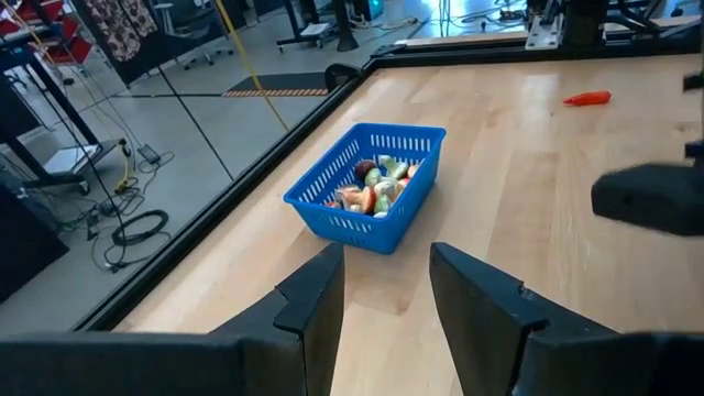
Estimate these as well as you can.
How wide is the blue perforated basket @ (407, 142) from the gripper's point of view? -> I'd put it at 117 millimetres.
